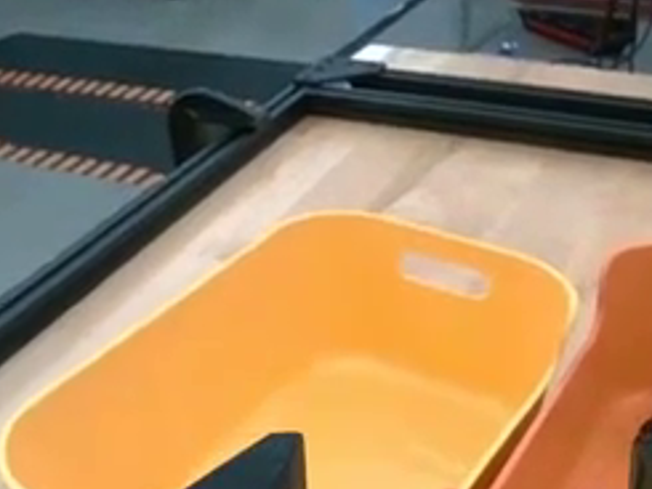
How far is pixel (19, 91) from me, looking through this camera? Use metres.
Approximately 3.387 metres

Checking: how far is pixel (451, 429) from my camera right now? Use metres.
Approximately 0.381 metres

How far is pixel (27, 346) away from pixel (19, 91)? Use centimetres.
Approximately 313.4 centimetres

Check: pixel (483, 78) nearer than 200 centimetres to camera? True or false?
True

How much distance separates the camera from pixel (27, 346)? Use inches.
Approximately 18.6 inches

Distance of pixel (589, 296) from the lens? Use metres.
Approximately 0.474 metres

